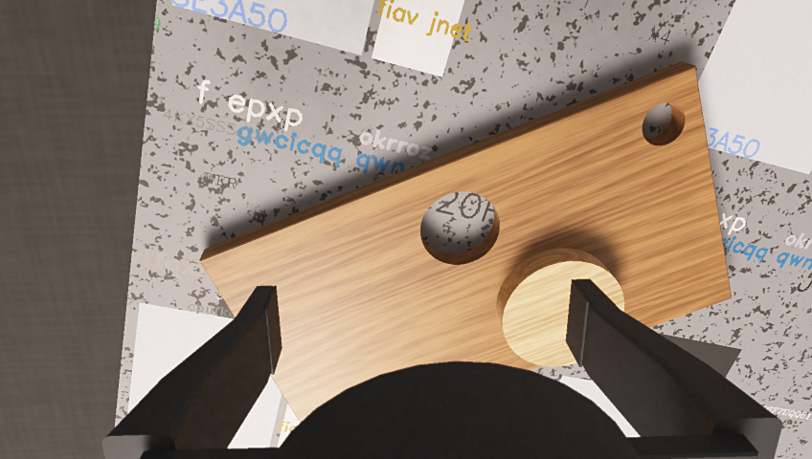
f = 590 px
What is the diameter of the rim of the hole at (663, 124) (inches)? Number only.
0.6
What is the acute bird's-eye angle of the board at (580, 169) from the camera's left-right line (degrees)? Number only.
21
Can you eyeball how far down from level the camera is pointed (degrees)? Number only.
65
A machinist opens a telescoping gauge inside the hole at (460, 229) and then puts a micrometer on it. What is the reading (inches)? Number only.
1.2
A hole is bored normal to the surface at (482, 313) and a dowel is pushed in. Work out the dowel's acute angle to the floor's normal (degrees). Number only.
0
